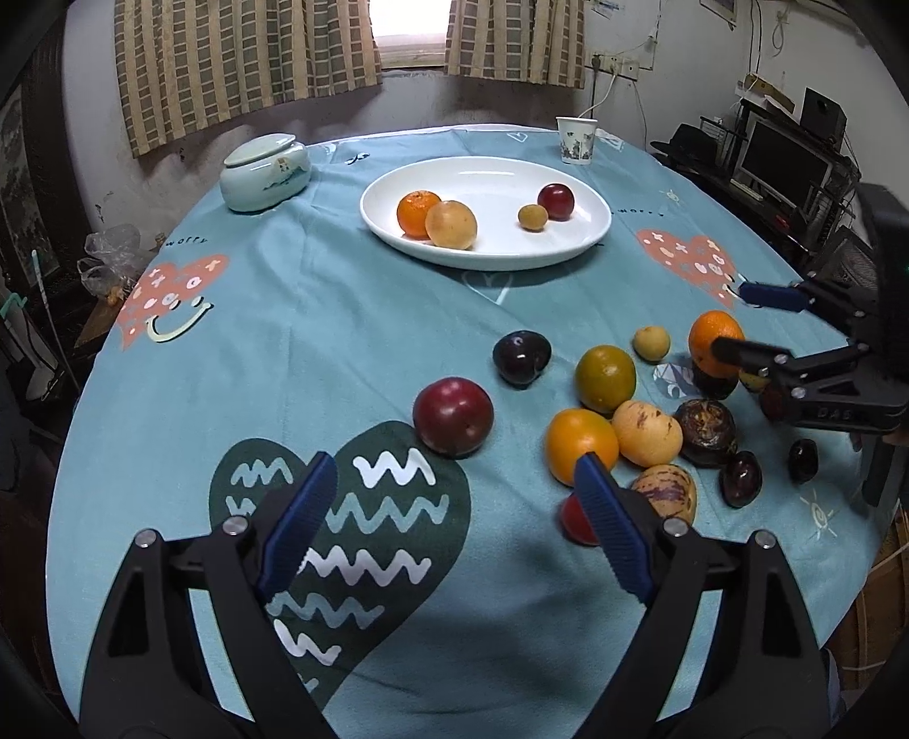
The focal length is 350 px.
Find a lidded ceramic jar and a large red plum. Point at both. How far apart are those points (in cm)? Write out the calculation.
Lidded ceramic jar: pixel (264, 173), depth ≈ 34.7 cm
Large red plum: pixel (452, 416), depth ≈ 16.3 cm
Gap across the image ≈ 35.6 cm
Depth gap = 34.7 − 16.3 = 18.4 cm
Total distance = √(gap across the image² + depth gap²) = √(35.6² + 18.4²) = 40.1 cm
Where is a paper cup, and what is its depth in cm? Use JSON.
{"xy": [576, 139], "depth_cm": 46.8}
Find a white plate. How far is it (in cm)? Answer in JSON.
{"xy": [489, 188], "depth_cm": 38.9}
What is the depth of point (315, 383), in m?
0.206
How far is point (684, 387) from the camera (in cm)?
20.9
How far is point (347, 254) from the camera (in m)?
0.296
